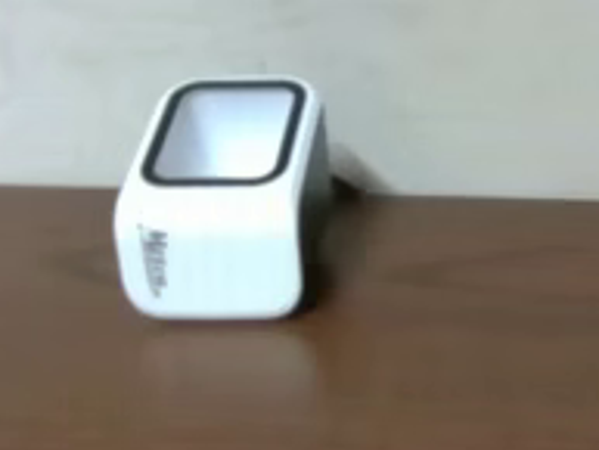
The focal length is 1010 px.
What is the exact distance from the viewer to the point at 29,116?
0.697 meters

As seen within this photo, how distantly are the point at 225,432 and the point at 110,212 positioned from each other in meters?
0.264

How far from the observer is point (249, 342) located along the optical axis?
49.1cm

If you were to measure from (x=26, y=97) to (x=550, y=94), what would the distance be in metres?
0.325

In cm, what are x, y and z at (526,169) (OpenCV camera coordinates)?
(13.7, -3.5, 60.5)

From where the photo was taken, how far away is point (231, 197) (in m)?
0.495

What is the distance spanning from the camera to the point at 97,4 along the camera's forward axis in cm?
65.0

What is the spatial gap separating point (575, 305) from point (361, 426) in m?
0.137

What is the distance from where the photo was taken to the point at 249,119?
54.1cm

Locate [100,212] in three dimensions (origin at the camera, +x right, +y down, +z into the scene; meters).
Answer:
(-0.114, -0.005, 0.662)

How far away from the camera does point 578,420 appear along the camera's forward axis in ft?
1.297

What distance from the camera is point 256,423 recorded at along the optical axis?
429 mm

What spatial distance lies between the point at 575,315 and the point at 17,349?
0.871ft

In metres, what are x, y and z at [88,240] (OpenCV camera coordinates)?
(-0.115, 0.011, 0.625)

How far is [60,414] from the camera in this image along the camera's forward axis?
460 millimetres

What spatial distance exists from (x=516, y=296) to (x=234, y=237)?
13.9 cm

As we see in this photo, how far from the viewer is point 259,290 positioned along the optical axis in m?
0.502

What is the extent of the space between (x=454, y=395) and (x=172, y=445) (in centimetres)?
11.6
